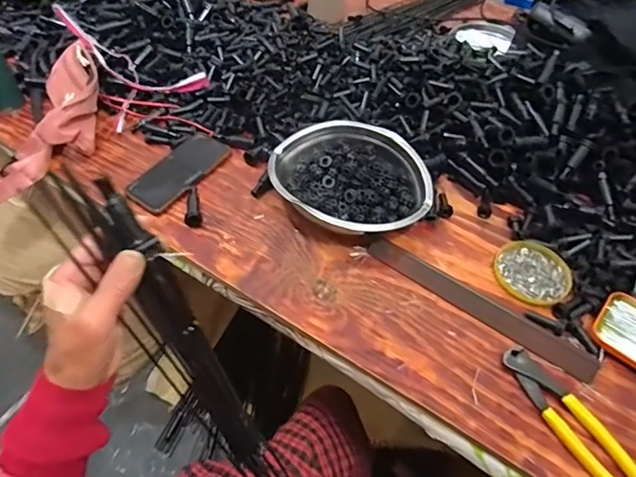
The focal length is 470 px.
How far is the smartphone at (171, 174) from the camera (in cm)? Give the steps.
Edge pixels: (139, 205), (217, 140)
Physical size parallel to the image plane ~ 15.6 cm
Apparent size = sqrt((217 - 139)**2 + (205 - 140)**2) = 102 px
Distance = focal length * physical size / apparent size = 470 * 15.6 / 102 = 71.9 cm
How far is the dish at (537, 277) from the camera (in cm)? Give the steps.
Edge pixels: (493, 274), (572, 274)
Physical size parallel to the image plane ~ 9.6 cm
Apparent size = 572 - 493 = 79 px
Distance = focal length * physical size / apparent size = 470 * 9.6 / 79 = 57.1 cm
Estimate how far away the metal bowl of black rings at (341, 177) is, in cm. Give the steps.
Edge pixels: (268, 177), (432, 179)
Physical size parallel to the image plane ~ 22.9 cm
Apparent size = sqrt((432 - 268)**2 + (179 - 177)**2) = 164 px
Distance = focal length * physical size / apparent size = 470 * 22.9 / 164 = 65.6 cm
